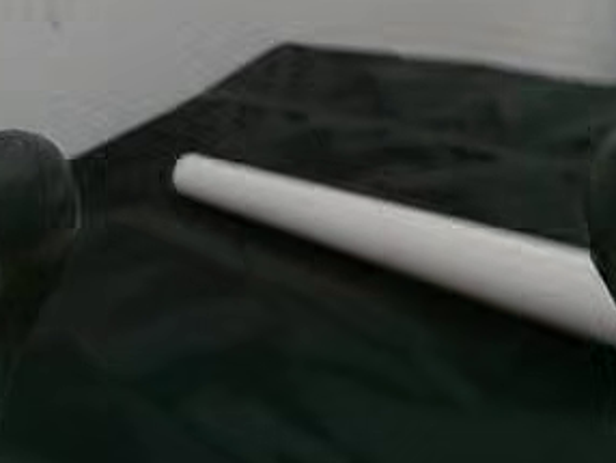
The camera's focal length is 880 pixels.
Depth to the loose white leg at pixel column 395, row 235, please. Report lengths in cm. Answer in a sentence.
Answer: Seen from the camera, the loose white leg at pixel column 395, row 235 lies at a depth of 49.0cm.
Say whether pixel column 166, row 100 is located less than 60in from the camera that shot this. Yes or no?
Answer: yes
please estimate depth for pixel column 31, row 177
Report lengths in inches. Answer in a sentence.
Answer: Measured from the camera, pixel column 31, row 177 is 3.5in away.
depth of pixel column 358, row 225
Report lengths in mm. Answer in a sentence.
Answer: In camera coordinates, pixel column 358, row 225 has a depth of 512mm.
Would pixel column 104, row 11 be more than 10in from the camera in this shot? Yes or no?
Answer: yes
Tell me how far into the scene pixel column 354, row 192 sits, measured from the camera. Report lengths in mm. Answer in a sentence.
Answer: Seen from the camera, pixel column 354, row 192 lies at a depth of 613mm.
